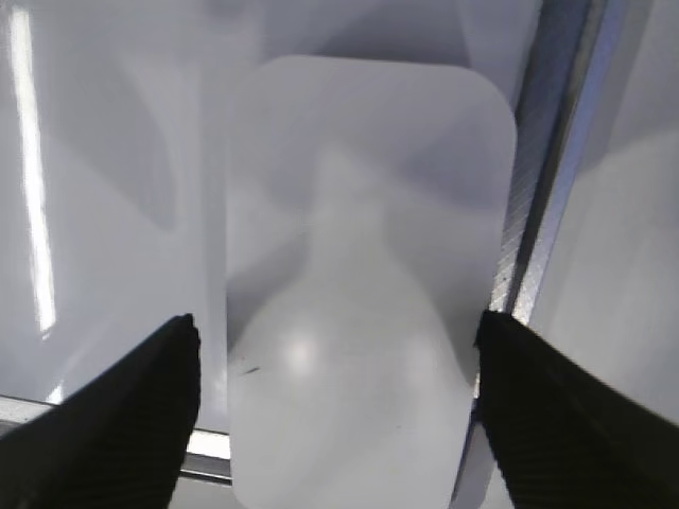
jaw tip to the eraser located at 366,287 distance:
15 mm
